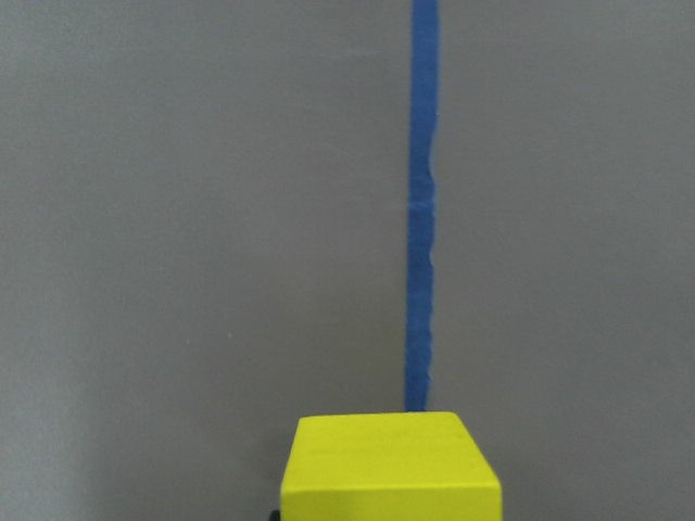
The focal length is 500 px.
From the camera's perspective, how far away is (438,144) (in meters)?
0.19

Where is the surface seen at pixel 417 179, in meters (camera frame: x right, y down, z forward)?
(0.026, -0.031, 0.190)

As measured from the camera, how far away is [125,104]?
200 millimetres

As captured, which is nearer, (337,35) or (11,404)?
(337,35)

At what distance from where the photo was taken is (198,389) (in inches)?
8.05

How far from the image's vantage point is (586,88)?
0.18 m

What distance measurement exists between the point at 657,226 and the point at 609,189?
0.85 inches

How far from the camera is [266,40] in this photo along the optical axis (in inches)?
7.58

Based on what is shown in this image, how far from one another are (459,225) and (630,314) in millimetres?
70

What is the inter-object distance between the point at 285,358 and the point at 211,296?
39mm

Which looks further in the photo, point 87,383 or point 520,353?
point 87,383

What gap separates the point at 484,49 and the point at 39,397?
0.23 meters

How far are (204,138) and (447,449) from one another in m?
0.14

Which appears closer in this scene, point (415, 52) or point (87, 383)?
point (415, 52)

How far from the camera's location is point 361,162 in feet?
0.63

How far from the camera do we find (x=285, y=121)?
194mm

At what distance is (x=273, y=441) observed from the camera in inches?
7.96

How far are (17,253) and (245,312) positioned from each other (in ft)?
0.33

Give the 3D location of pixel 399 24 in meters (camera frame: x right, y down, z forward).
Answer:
(0.019, -0.088, 0.187)

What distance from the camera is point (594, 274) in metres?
0.18

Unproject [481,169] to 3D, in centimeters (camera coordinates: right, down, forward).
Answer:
(5.0, -3.4, 18.7)
